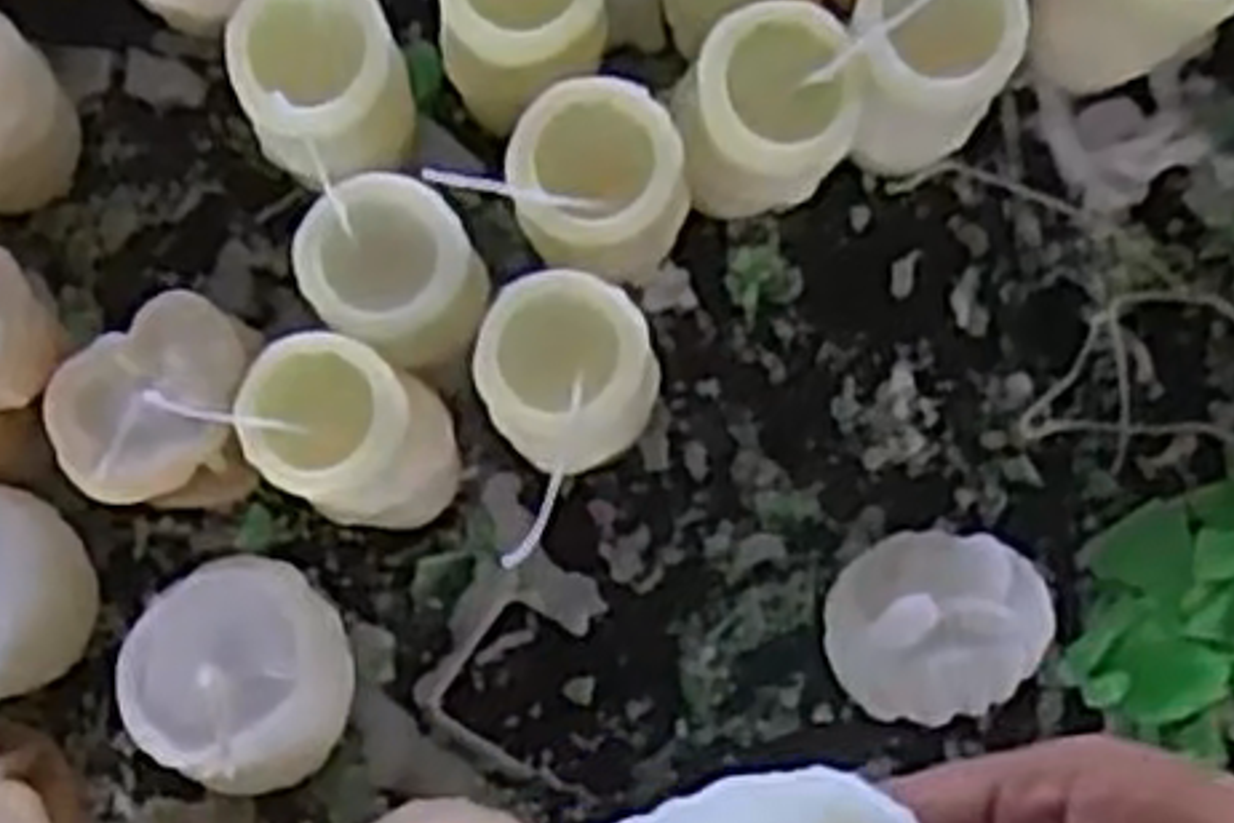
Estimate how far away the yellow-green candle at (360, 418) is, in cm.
60.5
